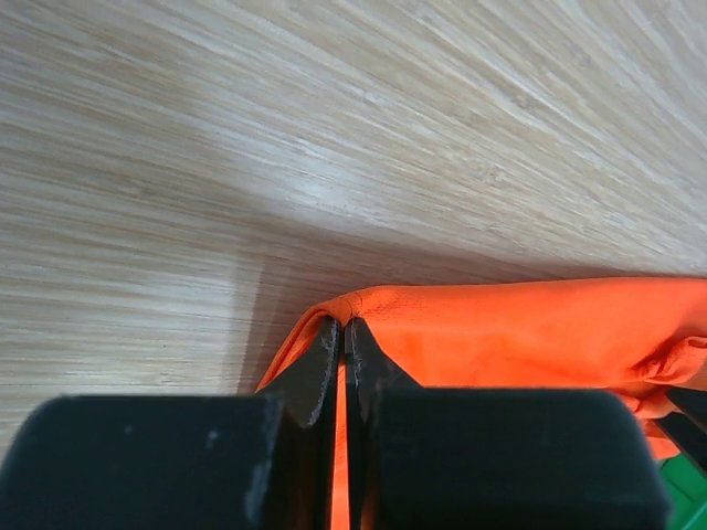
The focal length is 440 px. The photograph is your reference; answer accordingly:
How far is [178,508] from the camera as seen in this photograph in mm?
28

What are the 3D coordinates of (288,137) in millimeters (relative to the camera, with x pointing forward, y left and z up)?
(148, 22, 44)

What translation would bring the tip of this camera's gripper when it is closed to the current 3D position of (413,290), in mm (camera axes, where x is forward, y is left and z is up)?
(49, -30, 7)

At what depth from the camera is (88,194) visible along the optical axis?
5.01 inches

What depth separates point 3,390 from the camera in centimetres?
14.1

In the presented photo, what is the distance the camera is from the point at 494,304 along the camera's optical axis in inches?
8.88

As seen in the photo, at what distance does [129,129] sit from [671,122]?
11.03 inches

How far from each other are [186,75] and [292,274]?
0.262 feet

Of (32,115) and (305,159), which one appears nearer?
(32,115)

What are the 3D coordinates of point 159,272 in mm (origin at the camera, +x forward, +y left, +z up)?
(148, 67, -2)

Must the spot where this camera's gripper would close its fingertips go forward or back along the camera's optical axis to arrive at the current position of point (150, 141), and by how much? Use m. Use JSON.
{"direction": "back", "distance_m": 0.021}

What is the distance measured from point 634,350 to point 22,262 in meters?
0.391

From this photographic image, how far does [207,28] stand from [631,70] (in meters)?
0.202

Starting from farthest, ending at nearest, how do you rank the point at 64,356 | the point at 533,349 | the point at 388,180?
the point at 533,349 → the point at 388,180 → the point at 64,356

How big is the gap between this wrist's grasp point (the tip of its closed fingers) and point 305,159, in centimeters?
5.8

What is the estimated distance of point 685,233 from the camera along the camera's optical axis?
0.321m

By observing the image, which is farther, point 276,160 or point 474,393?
point 276,160

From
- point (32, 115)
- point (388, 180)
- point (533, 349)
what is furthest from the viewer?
point (533, 349)

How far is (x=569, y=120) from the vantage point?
0.682 feet

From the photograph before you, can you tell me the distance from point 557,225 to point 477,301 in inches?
2.73

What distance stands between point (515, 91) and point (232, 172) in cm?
12.4

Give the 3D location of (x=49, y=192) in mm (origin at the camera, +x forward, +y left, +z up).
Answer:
(122, 87, 21)

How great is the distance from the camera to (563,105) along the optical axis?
0.202m

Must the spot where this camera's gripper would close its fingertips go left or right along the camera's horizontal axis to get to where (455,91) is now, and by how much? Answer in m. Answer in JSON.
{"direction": "right", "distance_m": 0.043}

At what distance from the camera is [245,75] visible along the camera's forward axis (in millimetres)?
133

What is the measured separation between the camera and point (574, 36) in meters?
0.186

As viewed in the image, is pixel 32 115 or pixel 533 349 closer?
pixel 32 115
